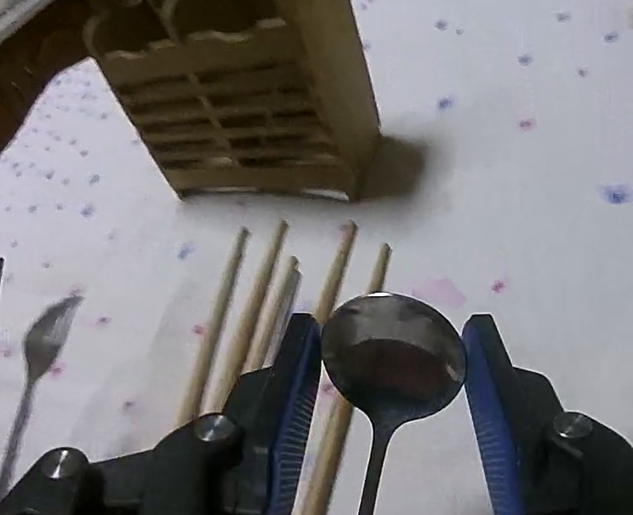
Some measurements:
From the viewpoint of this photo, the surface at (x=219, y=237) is 31.9 centimetres away.
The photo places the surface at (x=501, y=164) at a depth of 28.1 centimetres.
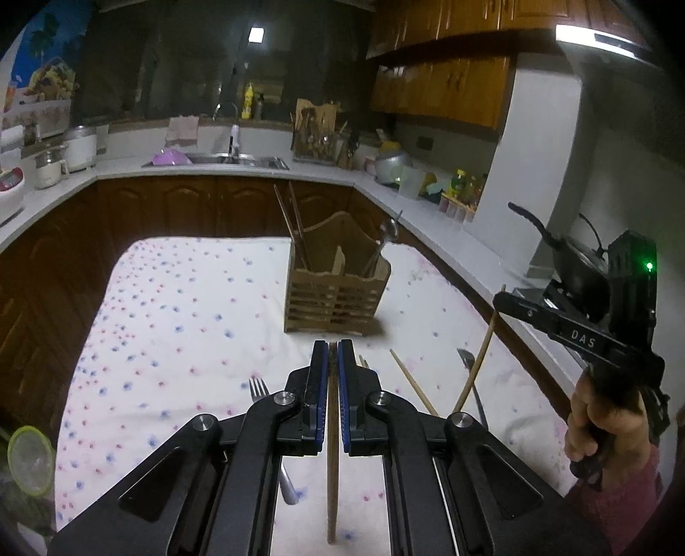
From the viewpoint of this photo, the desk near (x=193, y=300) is 42.1 centimetres away.
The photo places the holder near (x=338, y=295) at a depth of 39.2 centimetres.
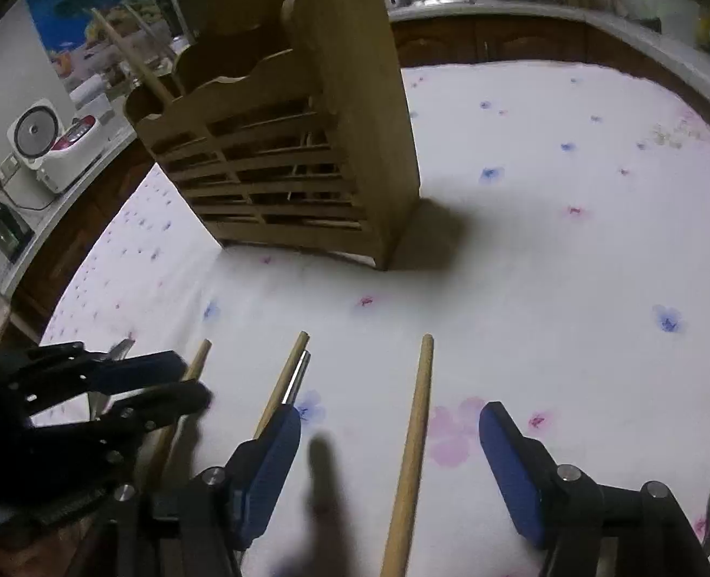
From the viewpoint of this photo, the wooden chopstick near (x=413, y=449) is 11.2 centimetres away.
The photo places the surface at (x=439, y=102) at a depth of 28.7 centimetres.
